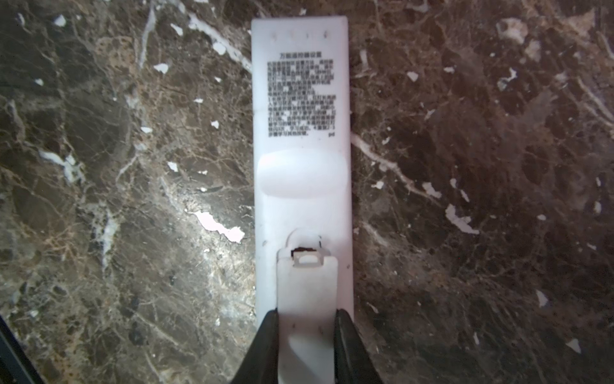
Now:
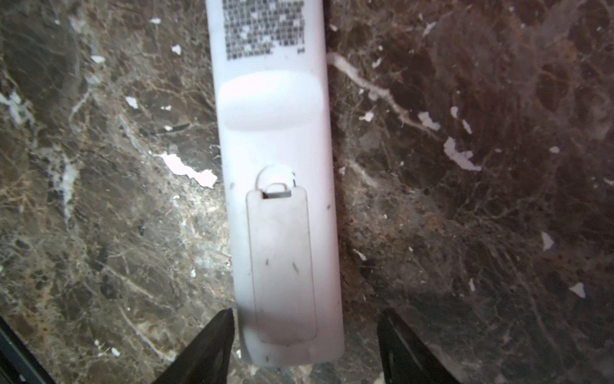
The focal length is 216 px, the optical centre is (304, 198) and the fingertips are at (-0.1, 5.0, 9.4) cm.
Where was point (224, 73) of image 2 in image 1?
[264, 147]
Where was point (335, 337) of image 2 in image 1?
out of view
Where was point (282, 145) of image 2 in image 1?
[311, 211]
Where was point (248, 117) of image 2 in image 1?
[284, 186]
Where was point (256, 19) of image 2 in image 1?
[296, 106]
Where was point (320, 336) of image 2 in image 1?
out of view
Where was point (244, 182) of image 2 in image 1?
[276, 241]
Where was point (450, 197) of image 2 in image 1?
[452, 257]
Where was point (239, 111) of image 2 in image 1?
[276, 180]
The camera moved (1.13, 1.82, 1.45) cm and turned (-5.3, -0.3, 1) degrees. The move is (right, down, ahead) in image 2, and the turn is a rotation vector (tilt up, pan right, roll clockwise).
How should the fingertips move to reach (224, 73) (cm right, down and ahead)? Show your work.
In image 1: (264, 147)
Lens distortion: small
Corrected for the turn = (264, 147) rotated by (5.3, 0.3, -1) degrees = (263, 126)
Disparity in y = 126 - 73 = 53 px
Pixels from centre = 126 - 198 = -72 px
Depth = (focal length * move down - pixels from centre * move ahead) / disparity = (216 * 1.82 - (-72) * 1.45) / 53 = (393.12 - (-104.4)) / 53 = 497.52 / 53 = 9.4 cm
Right of the camera ~ -3.5 cm
Down from the camera ~ -5.1 cm
Offset = (right, down, depth) - fingertips = (-3.5, -5.1, 9.4) - (-0.1, 5.0, 9.4) = (-3.4, -10.1, 0.0) cm
If I closed now, would that point be between the fingertips? no
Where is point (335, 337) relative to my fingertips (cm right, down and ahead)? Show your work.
In image 1: out of view, so can't triangulate
Depth by eye ~ 9.2 cm
Right of the camera ~ 1.3 cm
Down from the camera ~ 5.5 cm
Offset = (right, down, depth) - fingertips = (1.3, 5.5, 9.2) - (-0.1, 5.0, 9.4) = (1.4, 0.5, -0.2) cm
If I closed now, would that point be between the fingertips? yes
